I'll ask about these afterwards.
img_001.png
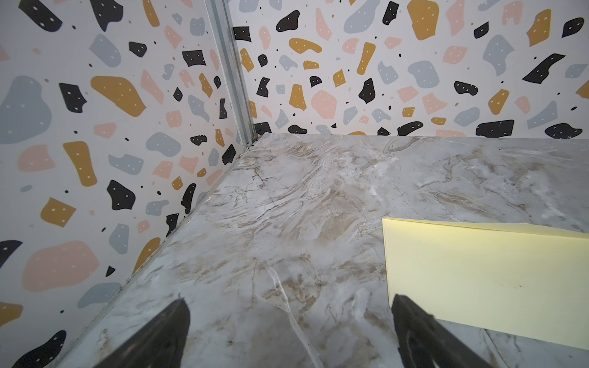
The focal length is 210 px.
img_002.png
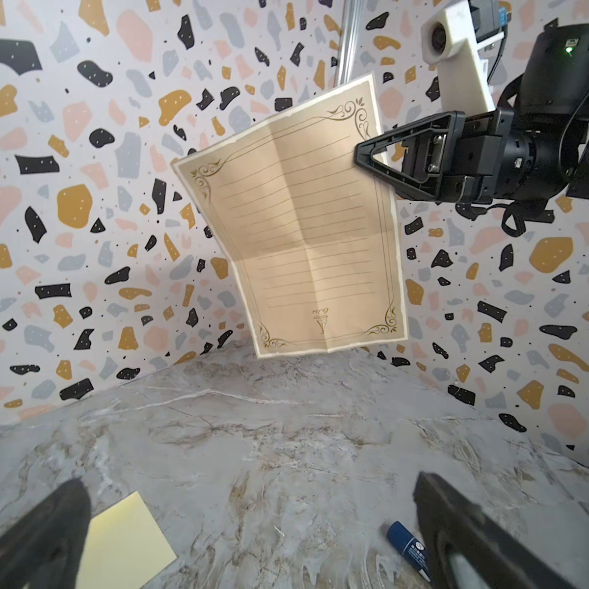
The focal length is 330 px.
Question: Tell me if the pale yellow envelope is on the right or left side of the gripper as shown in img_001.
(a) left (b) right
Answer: b

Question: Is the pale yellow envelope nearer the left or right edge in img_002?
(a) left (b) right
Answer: a

